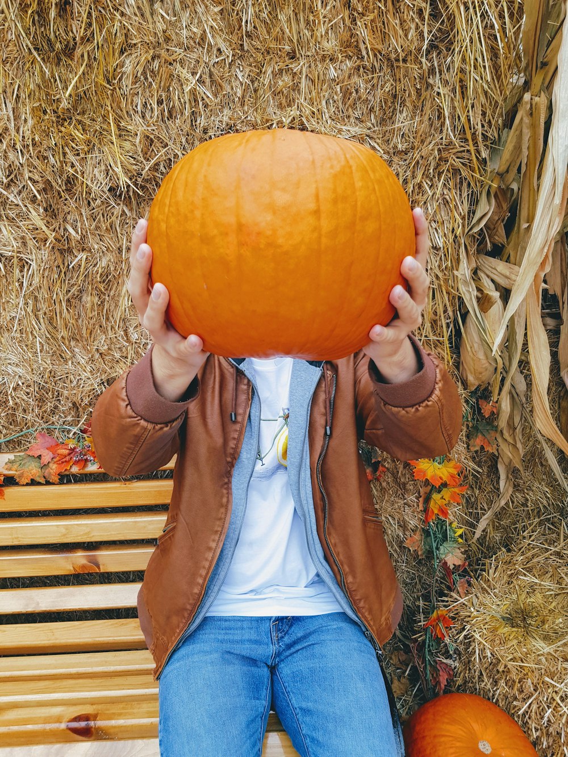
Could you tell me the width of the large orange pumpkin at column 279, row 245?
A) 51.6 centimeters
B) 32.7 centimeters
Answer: B)
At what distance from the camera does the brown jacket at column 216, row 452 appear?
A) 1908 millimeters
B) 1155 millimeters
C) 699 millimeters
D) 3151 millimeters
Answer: B)
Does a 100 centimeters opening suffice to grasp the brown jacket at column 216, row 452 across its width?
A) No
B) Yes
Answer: B)
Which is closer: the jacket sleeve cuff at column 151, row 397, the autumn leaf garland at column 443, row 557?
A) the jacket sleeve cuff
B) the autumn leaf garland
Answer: A)
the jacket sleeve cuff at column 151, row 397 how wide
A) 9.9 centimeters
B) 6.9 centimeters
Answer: A)
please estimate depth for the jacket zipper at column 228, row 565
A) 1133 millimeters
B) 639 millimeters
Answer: A)
